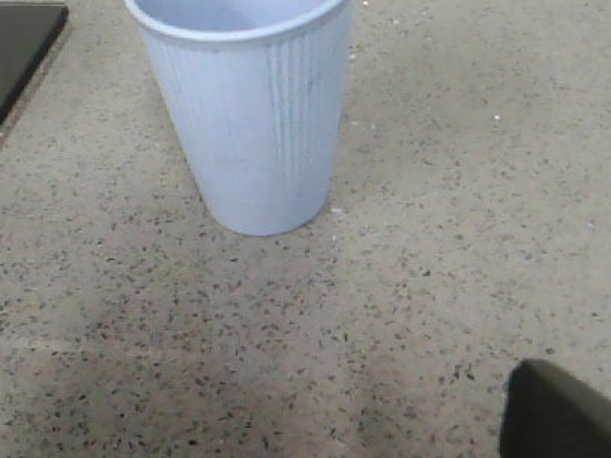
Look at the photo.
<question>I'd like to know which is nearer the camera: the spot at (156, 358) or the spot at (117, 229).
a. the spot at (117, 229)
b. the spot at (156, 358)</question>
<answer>b</answer>
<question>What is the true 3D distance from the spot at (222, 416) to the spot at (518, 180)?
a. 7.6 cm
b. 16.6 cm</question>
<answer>b</answer>
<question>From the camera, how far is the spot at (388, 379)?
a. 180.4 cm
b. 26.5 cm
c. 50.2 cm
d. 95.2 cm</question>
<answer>b</answer>
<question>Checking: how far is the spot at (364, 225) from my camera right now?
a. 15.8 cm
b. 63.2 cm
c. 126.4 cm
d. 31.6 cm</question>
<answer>d</answer>
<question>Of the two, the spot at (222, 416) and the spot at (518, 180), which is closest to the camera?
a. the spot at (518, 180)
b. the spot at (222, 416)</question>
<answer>b</answer>
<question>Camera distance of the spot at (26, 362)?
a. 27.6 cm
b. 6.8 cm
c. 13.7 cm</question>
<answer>a</answer>
